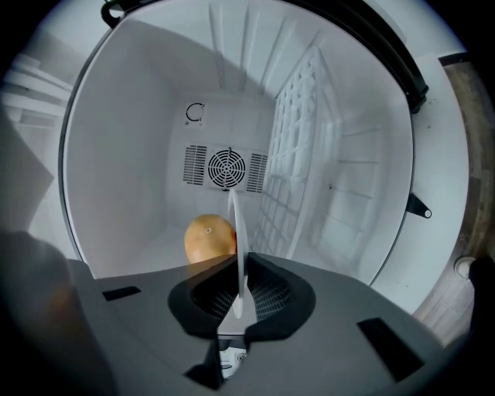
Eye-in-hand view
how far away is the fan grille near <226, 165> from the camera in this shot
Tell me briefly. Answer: The fan grille near <226, 165> has a depth from the camera of 24 centimeters.
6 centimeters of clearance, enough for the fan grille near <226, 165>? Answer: no
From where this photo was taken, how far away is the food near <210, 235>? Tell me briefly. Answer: Measured from the camera, the food near <210, 235> is 11 centimeters away.
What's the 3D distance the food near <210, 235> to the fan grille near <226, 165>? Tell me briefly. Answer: Between the food near <210, 235> and the fan grille near <226, 165>, the distance is 17 centimeters.
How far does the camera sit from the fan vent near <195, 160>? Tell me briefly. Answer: The z-distance from the camera to the fan vent near <195, 160> is 24 centimeters.
